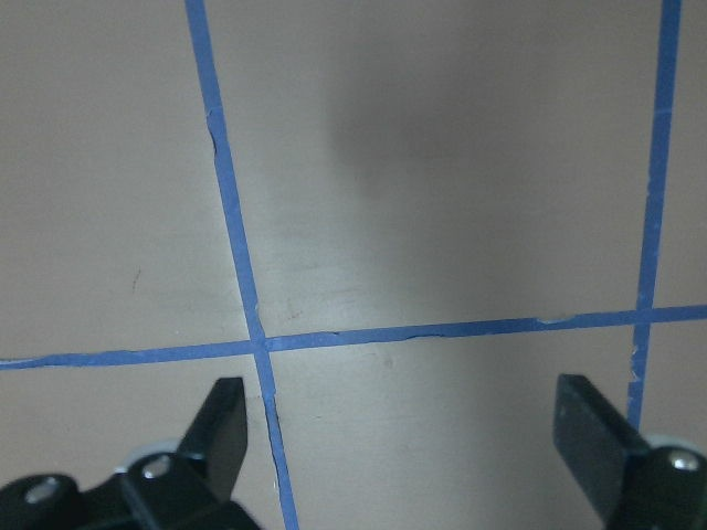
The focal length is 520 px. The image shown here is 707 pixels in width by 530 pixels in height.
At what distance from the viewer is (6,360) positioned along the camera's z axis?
0.34 metres

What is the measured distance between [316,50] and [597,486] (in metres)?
0.24

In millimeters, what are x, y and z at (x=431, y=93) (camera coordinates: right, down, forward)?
(37, -91, 275)

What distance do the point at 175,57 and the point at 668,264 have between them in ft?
0.99

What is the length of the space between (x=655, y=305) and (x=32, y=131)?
0.38 m

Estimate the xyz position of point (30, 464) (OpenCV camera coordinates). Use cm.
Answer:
(-23.7, 14.4, 36.7)

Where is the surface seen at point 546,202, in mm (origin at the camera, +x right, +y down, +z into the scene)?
(104, -34, 293)

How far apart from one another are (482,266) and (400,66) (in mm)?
122

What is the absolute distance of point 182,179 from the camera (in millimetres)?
295

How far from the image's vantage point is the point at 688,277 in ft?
1.00

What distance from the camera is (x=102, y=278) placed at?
1.040ft

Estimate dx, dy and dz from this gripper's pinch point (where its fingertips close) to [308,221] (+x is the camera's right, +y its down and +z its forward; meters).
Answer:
(-0.043, -0.063, 0.142)

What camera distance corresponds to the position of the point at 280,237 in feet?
1.00

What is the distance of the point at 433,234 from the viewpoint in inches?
11.87

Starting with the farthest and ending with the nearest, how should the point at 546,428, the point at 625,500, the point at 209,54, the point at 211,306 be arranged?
the point at 546,428 → the point at 211,306 → the point at 209,54 → the point at 625,500

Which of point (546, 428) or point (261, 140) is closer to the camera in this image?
point (261, 140)

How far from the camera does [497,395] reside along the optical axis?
1.102 ft

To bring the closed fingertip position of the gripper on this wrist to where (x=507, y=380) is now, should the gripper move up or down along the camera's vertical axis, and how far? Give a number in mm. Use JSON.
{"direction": "down", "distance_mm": 37}

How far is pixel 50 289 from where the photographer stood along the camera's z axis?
0.32 m

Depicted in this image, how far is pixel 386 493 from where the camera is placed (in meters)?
0.36

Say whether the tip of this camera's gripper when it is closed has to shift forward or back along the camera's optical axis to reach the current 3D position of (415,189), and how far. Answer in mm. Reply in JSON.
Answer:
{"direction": "forward", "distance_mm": 134}

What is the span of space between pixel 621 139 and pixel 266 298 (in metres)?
0.22

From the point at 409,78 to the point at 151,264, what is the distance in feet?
0.61

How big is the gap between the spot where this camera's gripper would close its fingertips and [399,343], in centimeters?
16.8

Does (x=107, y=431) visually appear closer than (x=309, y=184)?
No

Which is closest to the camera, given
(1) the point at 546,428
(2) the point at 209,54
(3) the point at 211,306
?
(2) the point at 209,54

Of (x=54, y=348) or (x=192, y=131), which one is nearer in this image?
(x=192, y=131)
